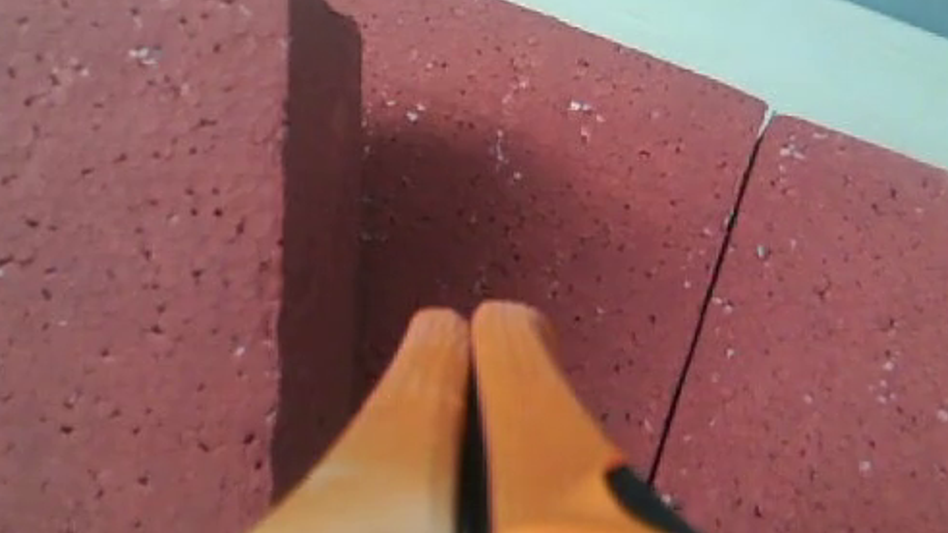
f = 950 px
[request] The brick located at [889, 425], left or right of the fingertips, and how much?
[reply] 9.0 centimetres to the right, roughly.
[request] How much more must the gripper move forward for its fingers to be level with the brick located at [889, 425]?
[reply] Approximately 7.1 centimetres.
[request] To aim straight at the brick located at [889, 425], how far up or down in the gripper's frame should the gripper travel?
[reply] Move 6.2 centimetres down.
